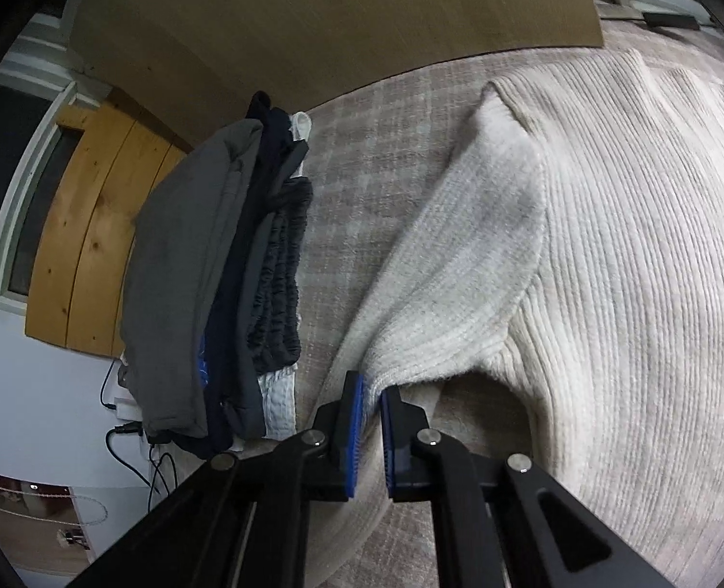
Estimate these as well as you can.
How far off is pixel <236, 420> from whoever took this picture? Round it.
17 centimetres.

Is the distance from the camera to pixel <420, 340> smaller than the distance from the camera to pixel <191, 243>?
Yes.

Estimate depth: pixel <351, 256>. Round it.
19 centimetres.

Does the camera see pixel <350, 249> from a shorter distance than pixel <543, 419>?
No.

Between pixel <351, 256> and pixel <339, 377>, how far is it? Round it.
8 centimetres.

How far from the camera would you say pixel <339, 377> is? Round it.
15 centimetres.

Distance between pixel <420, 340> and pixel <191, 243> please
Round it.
14 centimetres.

